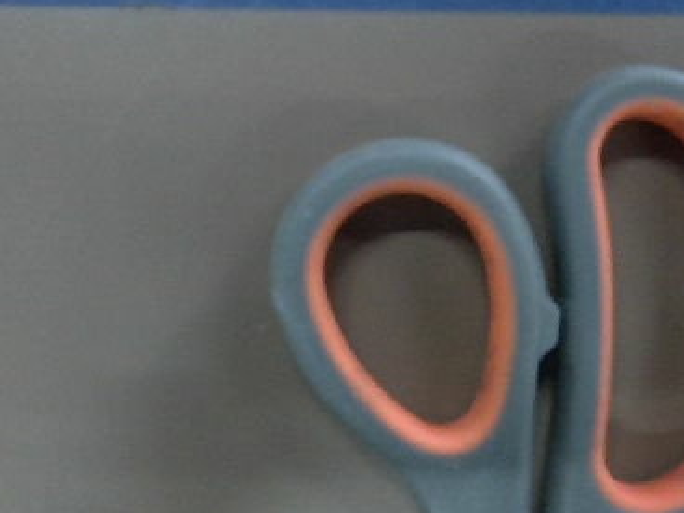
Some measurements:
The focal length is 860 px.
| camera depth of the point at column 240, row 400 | 14.1 cm |
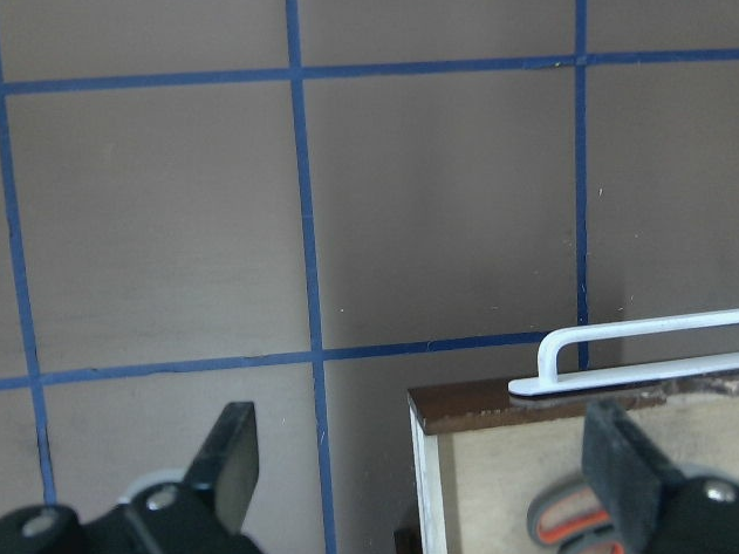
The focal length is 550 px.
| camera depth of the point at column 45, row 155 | 45.0 cm |
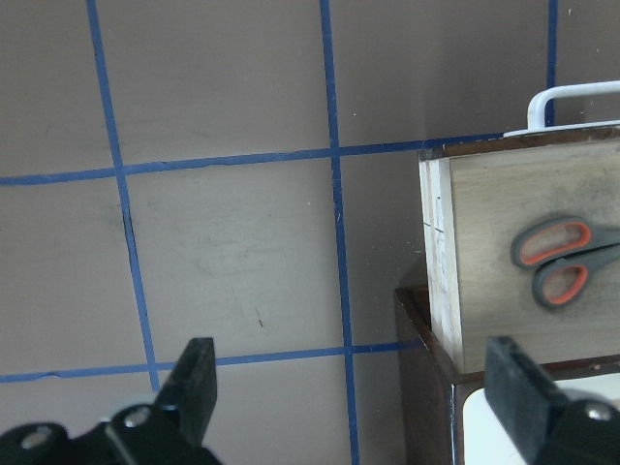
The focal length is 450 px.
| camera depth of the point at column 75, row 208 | 50.6 cm |
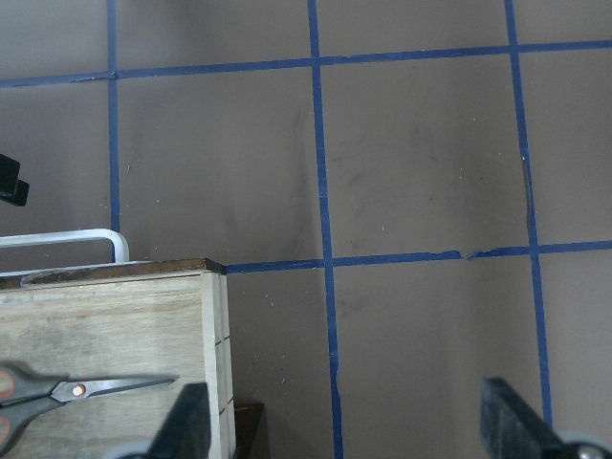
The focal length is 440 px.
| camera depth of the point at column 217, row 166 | 52.0 cm |
